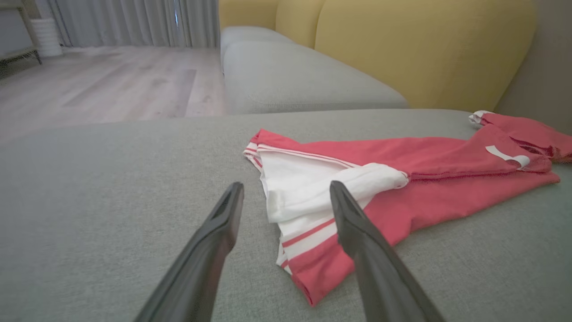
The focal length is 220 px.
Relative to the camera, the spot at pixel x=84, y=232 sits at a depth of 17.6cm.
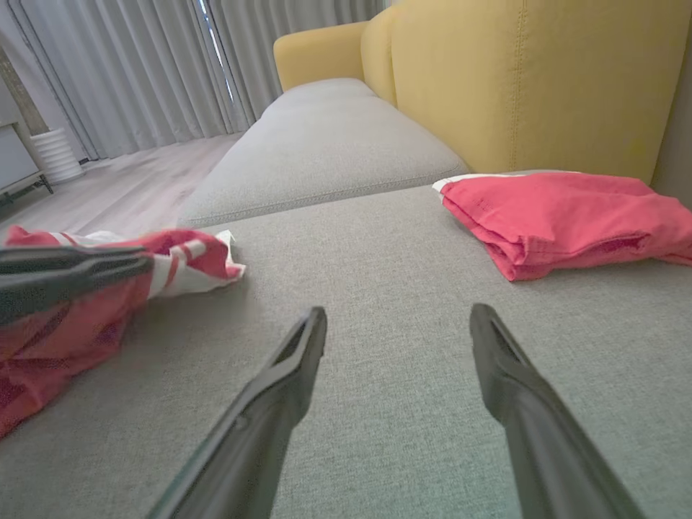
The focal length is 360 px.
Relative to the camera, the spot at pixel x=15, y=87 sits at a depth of 276.8cm.
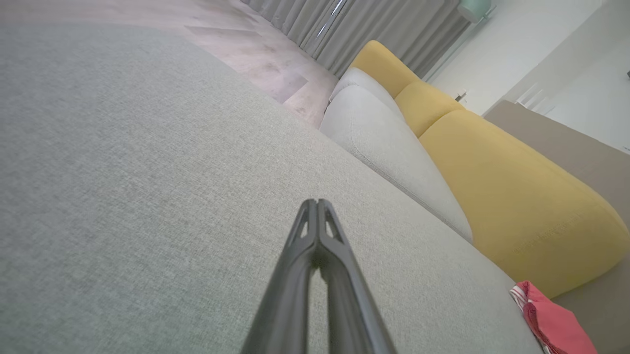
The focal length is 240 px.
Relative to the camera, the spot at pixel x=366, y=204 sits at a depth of 32.5cm.
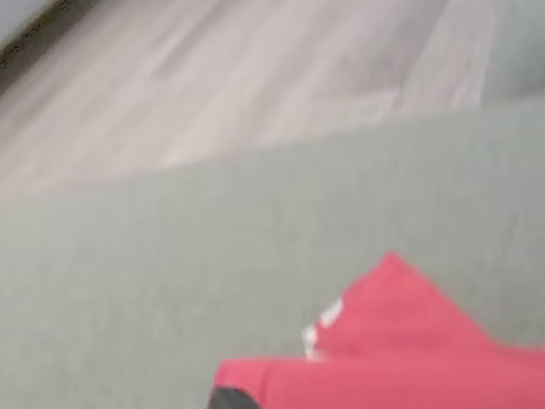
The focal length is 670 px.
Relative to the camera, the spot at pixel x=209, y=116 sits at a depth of 148.8cm.
